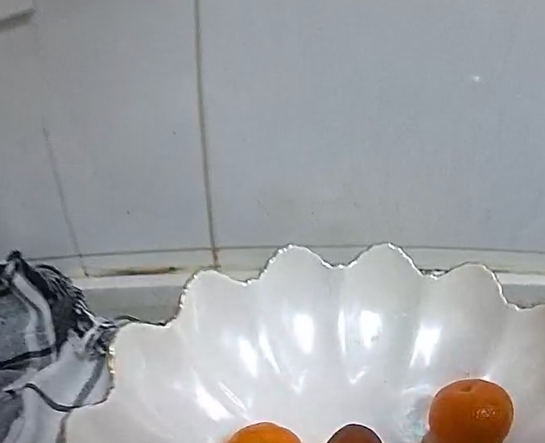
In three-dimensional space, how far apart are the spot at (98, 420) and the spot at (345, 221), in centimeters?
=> Close to 20.5 cm.
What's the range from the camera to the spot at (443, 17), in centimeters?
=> About 26.9 cm.
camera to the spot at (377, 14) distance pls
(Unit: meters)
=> 0.273 m or so.
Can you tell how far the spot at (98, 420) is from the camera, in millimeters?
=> I'd estimate 209 mm.
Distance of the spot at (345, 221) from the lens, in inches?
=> Close to 13.2 in.
